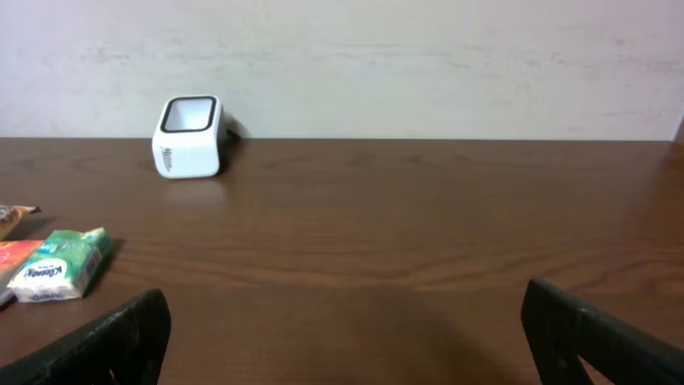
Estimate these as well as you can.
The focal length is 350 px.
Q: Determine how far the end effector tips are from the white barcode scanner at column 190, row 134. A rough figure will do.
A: My estimate: 17 inches.
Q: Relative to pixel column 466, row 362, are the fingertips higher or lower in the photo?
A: In the photo, the fingertips appear higher than pixel column 466, row 362.
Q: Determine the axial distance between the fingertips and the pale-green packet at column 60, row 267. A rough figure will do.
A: About 7 inches, forward only.
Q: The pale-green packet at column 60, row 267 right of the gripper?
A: no
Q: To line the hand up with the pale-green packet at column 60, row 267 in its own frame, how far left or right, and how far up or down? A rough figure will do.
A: In the gripper frame, pointing the fingers straight at the pale-green packet at column 60, row 267 calls for a shift of 10 inches to the left and 4 inches down.
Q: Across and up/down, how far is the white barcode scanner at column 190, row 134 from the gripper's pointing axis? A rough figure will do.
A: It's 8 inches to the left and 2 inches down in the gripper's frame.
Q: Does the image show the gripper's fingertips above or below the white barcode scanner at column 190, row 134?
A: In the image, the gripper's fingertips are below the white barcode scanner at column 190, row 134.
